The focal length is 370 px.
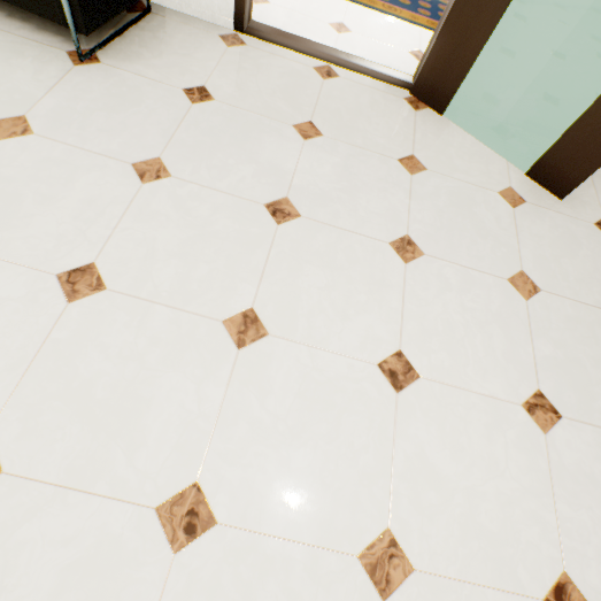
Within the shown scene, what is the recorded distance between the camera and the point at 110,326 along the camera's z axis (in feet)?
5.15

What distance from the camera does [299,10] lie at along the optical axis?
317 cm

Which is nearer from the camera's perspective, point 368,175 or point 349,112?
point 368,175

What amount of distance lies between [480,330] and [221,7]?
293cm

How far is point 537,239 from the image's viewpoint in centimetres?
241

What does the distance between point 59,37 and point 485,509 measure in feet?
11.7

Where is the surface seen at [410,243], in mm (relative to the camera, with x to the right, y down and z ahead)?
(652, -341, 2157)

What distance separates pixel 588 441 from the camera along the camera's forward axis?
1797mm

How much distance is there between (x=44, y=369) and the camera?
4.73ft

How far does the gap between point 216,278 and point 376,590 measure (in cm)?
139

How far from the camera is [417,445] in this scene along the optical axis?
161 cm

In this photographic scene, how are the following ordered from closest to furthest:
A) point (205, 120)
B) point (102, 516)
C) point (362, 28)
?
point (102, 516)
point (205, 120)
point (362, 28)

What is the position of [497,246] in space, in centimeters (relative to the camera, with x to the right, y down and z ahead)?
(124, -34, 230)

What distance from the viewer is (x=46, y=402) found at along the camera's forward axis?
139cm

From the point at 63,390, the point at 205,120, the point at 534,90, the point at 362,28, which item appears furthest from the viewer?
the point at 362,28

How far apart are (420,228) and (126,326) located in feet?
5.59

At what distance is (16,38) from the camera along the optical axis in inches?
89.1

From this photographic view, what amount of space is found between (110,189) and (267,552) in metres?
1.79

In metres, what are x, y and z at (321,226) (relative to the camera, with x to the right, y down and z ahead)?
(0.12, -0.42, 2.07)

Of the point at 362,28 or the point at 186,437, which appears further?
the point at 362,28

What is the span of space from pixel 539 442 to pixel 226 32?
3.37 m

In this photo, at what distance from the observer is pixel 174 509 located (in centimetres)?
133
